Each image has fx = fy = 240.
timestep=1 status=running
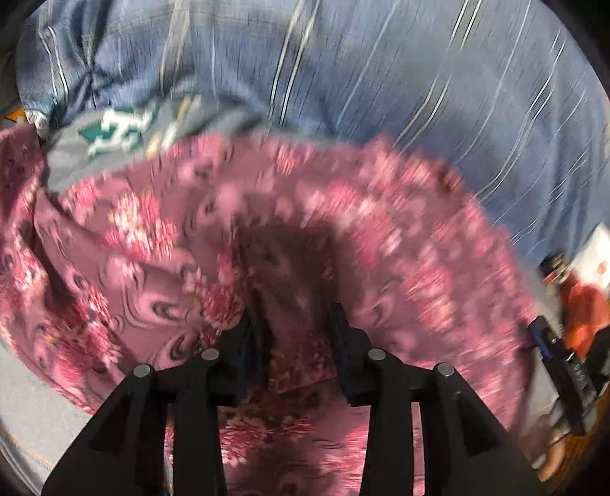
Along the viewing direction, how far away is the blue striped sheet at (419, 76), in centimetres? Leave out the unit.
14.8
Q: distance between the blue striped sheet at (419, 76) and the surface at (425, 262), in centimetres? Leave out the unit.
17.1
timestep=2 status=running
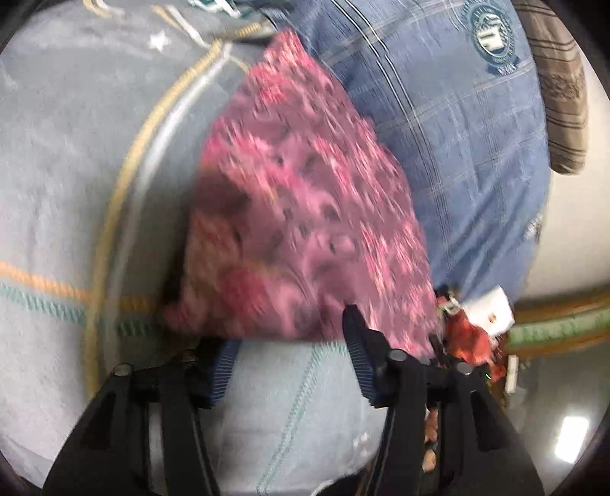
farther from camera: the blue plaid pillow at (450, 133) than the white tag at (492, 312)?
No.
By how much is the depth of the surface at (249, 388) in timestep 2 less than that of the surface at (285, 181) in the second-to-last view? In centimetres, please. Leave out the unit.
3.2
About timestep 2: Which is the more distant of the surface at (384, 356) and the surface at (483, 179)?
surface at (483, 179)
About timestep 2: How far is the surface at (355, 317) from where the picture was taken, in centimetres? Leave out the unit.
11.6
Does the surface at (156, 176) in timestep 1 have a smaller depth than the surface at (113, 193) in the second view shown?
No.
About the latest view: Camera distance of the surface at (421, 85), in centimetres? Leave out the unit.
24.2
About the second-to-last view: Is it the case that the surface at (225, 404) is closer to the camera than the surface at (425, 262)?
Yes.
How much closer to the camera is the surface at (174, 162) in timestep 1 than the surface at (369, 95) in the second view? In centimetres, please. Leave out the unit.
13.7
